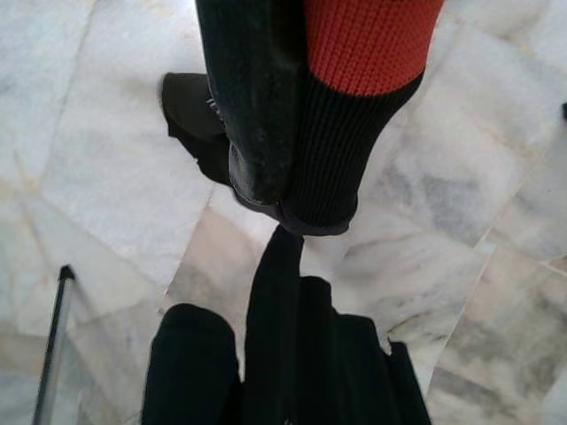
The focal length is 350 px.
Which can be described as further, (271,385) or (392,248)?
(392,248)

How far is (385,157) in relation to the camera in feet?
2.17

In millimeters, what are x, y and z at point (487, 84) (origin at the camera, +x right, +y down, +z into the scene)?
(356, -232, 619)

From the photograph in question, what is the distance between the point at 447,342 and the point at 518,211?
0.33 meters

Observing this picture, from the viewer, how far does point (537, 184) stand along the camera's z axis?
681 mm

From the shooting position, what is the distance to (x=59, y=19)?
1.984ft

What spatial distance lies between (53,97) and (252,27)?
732 mm

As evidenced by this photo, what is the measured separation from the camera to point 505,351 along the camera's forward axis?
2.694ft

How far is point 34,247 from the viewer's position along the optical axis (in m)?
0.75

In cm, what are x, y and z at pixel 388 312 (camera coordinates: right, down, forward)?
(22.8, 21.2, 77.9)

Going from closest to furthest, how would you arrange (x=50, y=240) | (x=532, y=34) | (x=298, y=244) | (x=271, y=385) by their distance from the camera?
(x=271, y=385) < (x=298, y=244) < (x=532, y=34) < (x=50, y=240)

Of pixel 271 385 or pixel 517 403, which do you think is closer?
pixel 271 385

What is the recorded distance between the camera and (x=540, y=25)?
23.16 inches

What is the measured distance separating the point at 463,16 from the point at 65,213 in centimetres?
82.7

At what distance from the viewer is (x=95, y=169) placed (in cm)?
68.5

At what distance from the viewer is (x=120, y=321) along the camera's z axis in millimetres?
802

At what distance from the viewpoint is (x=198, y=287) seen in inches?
30.01

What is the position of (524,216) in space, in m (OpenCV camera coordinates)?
(0.477, 0.000, 0.703)

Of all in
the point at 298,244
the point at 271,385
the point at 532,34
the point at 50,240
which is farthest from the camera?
the point at 50,240

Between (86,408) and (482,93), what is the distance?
1151 mm

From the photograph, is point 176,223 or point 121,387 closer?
point 176,223

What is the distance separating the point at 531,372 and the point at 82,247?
1068 mm

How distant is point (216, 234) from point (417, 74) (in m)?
0.68
